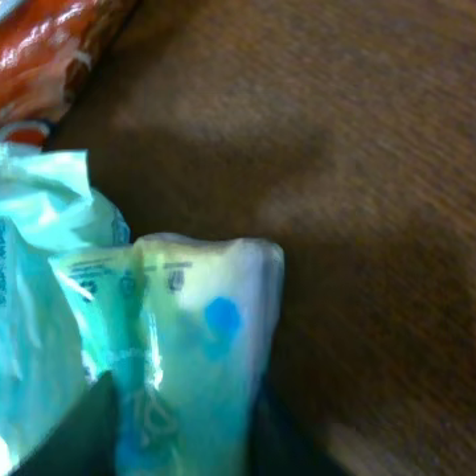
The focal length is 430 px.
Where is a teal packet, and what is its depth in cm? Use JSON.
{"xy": [173, 296], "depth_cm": 7.5}
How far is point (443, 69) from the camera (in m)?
0.08
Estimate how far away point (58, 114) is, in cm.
13.7
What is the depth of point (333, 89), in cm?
8.9
